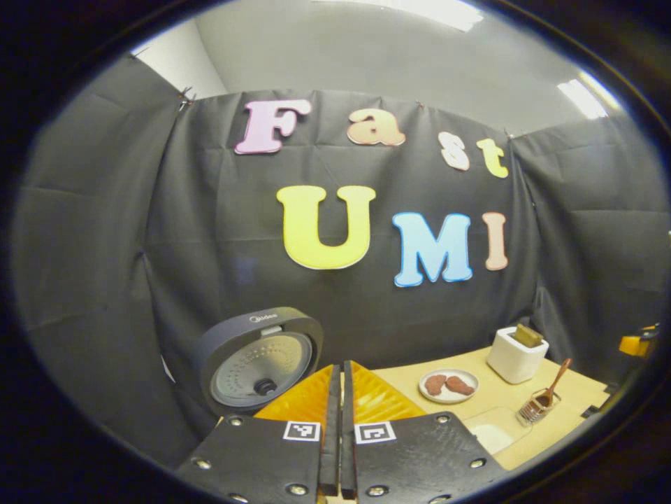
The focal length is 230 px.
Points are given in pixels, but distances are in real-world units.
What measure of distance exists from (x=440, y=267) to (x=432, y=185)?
0.405 meters

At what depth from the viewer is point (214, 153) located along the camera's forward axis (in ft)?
2.357

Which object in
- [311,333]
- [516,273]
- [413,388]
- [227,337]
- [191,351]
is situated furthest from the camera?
[516,273]

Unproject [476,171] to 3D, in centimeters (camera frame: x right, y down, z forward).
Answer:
(71.9, -47.7, 91.4)

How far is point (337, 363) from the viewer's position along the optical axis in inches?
30.54

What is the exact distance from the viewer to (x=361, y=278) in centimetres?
79.9

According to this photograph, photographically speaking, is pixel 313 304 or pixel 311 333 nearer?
pixel 311 333

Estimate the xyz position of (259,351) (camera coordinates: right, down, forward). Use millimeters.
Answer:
(-123, 180, 310)

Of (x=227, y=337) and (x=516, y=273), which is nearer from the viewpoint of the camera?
(x=227, y=337)

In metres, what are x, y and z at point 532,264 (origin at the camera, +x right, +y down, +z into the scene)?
(1.101, 0.071, 0.886)

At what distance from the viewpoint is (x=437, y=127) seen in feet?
2.921

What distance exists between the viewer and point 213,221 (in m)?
0.718

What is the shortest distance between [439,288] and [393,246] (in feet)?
0.955

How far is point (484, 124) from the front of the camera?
95.9 centimetres

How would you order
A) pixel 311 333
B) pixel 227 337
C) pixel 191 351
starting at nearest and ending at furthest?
pixel 227 337 < pixel 311 333 < pixel 191 351

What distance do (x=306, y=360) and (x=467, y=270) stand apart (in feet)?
2.715

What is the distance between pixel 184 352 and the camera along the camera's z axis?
66.9cm

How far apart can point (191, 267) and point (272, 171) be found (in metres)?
0.501

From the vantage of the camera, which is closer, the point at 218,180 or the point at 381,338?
the point at 218,180

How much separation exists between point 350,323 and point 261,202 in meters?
0.598

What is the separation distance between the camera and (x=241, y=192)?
739mm

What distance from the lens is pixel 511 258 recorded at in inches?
36.62

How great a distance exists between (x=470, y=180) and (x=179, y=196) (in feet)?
4.239
